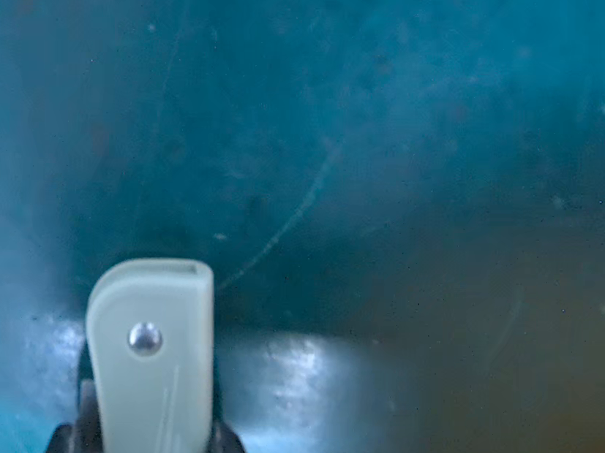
Range to the fruit knife near x=148, y=367 (centimeters)? No need to be exact.
Answer:
8
Give an estimate of the distance between the fruit knife near x=148, y=367 and the point at x=230, y=185. I need it in centimeters. No need to be exact.
Answer:
3
In three-dimensional space, how far apart are the point at x=530, y=269 and the point at x=56, y=348 (centimeters)? No need to be exact.
Answer:
8
Are the camera and the point at x=230, y=185 separated by more than 12 cm? (Y/N)
Answer:
N
